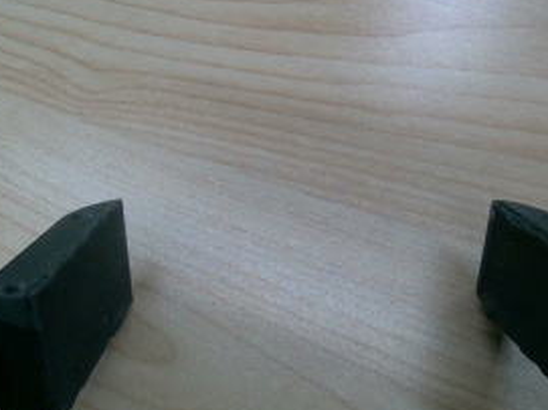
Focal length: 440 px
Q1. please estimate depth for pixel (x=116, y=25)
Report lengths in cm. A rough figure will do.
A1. Roughly 14 centimetres.

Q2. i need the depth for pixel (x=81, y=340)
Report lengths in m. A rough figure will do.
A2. 0.07 metres or so.

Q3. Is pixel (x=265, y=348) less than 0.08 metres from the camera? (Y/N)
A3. N.

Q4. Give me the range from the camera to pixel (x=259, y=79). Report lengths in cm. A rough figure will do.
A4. I'd estimate 13 centimetres.

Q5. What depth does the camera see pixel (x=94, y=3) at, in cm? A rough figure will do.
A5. Around 15 centimetres.

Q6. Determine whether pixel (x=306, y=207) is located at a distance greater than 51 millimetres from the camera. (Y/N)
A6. Y.

